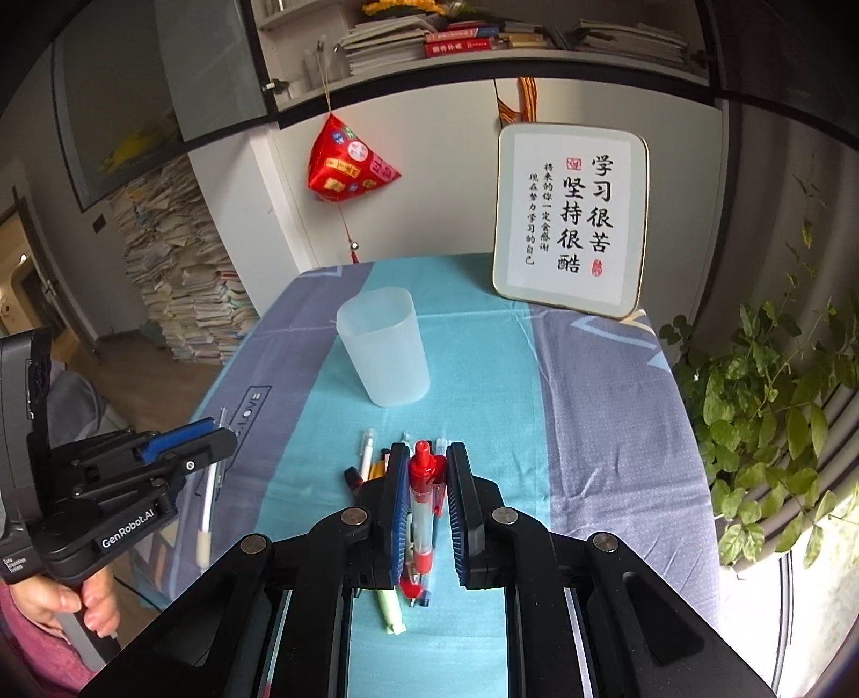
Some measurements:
longest side of the frosted cup: 11.5 centimeters.
width of the frosted cup: 6.5 centimeters.
front-most of the red pen seen at column 424, row 466, the frosted cup: The red pen.
